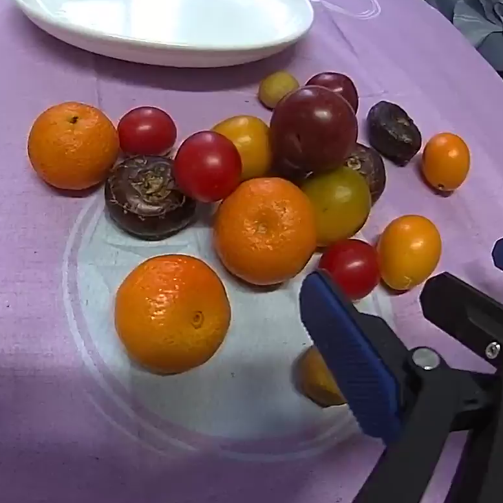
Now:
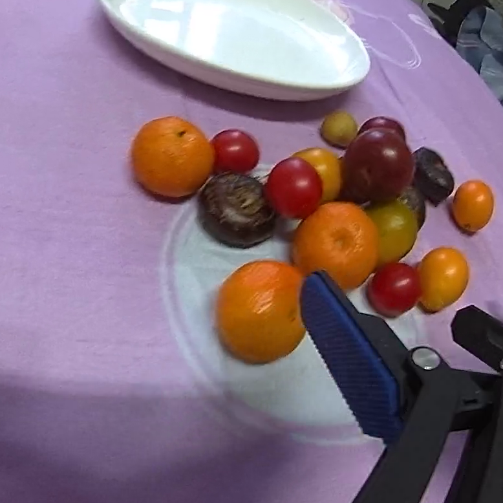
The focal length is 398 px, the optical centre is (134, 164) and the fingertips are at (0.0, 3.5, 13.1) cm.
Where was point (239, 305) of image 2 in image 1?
[132, 310]
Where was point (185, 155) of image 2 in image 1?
[78, 143]
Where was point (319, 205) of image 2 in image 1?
[240, 183]
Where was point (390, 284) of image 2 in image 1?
[340, 266]
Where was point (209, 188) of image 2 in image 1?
[112, 176]
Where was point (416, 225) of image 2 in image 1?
[370, 194]
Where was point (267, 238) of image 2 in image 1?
[186, 225]
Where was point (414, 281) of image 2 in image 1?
[371, 260]
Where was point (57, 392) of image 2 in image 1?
out of view
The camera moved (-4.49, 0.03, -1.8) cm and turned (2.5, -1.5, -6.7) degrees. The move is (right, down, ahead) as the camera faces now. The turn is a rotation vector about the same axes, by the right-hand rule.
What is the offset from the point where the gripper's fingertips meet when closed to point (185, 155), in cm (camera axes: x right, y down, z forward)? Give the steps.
Match in image 1: (78, 143)
Lens distortion: small
Corrected for the turn = (78, 143) rotated by (-2.5, 1.5, 6.7) degrees = (90, 155)
Parallax in x = 90 - 185 = -95 px
Pixels from centre = 90 - 134 = -44 px
Depth = (focal length × move right - pixels from centre × move ahead) / parallax = (398 × (-4.49) - (-44) × (-1.8)) / (-95) = (-1787.02 - 79.2) / (-95) = -1866.22 / (-95) = 19.6 cm
Right of the camera = (x - centre x) × depth / focal length = (185 - 134) × 19.6 / 398 = 2.5 cm
Down from the camera = (y - centre y) × depth / focal length = (155 - 164) × 19.6 / 398 = -0.4 cm
From the fingertips = (right, down, depth) - fingertips = (2.5, -0.4, 19.6) - (0.0, 3.5, 13.1) = (2.5, -3.9, 6.5) cm
Would the fingertips close on that exact spot? no
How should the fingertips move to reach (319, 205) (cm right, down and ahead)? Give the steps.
Match in image 1: (240, 183)
Lens distortion: too large to triangulate
Estimated depth ≈ 18.1 cm
Right of the camera ≈ 9.2 cm
Down from the camera ≈ 2.0 cm
From the fingertips = (right, down, depth) - fingertips = (9.2, 2.0, 18.1) - (0.0, 3.5, 13.1) = (9.2, -1.5, 5.0) cm
Would the fingertips close on that exact spot? no
